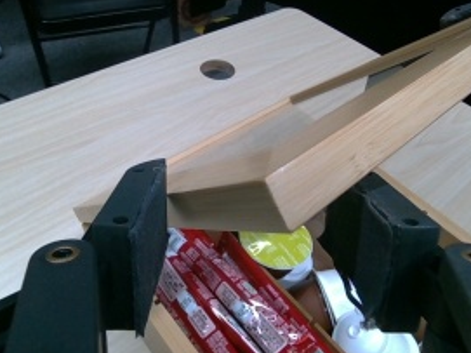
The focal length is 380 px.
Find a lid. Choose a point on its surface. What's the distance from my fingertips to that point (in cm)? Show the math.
Where the fingertips would meet: at (251, 193), depth ≈ 11.2 cm
Lid: at (280, 251), depth ≈ 26.1 cm
Ahead = object depth - fingertip depth = 26.1 - 11.2 = 14.9 cm
Right of the fingertips ≈ 3.5 cm
Down from the fingertips ≈ 4.9 cm
Distance = sqrt(ahead^2 + right^2 + down^2) = sqrt(14.9^2 + 3.5^2 + 4.9^2) = 16.1 cm
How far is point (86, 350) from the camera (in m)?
0.05
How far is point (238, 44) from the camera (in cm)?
58.5
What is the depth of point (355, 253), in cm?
8.9
